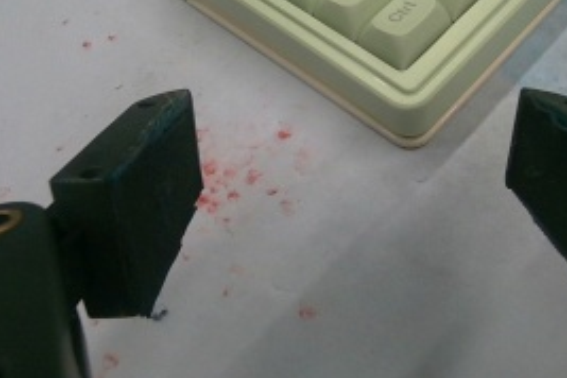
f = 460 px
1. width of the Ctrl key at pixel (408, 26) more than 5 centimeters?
No.
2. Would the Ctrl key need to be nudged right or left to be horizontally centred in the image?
Left.
